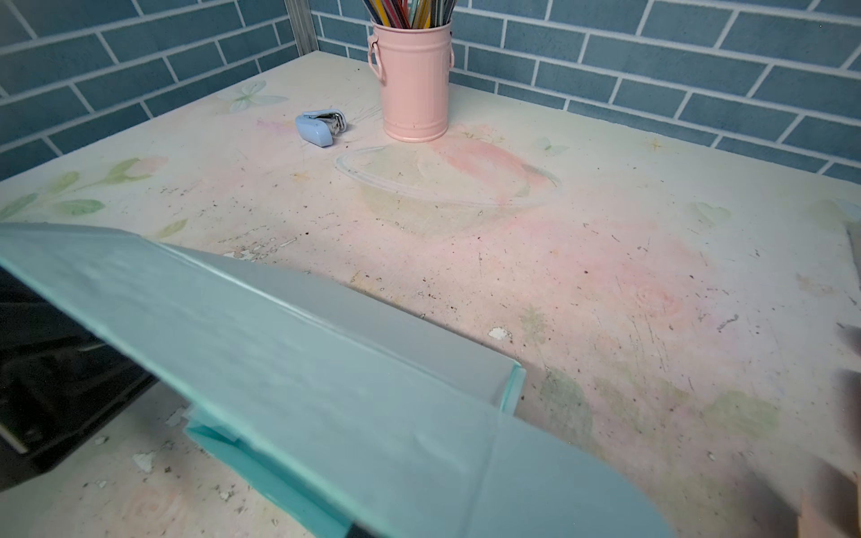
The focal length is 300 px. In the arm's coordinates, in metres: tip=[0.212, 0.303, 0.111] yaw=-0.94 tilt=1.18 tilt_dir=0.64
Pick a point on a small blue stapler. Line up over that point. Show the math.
Small blue stapler: pixel (318, 124)
Spot straight below the gripper: (439, 503)
Offset right in the image ≈ -0.146 m
Offset up in the image ≈ 0.372 m
Image right, in the arm's axes = (cos(yaw), sin(yaw)) = (cos(-0.94), sin(-0.94)) = (0.590, -0.808)
Image up, in the arm's axes = (-sin(yaw), cos(yaw)) = (0.808, 0.590)
Move = offset right · image right + offset up · image up = -0.146 · (0.590, -0.808) + 0.372 · (0.808, 0.590) = (0.214, 0.337) m
New position = tip + move = (0.212, 0.303) + (0.214, 0.337) = (0.426, 0.640) m
Length of the move = √(0.214² + 0.337²) = 0.399 m
Lined up before moving (within 0.02 m)? 0.399 ≥ 0.02, so no
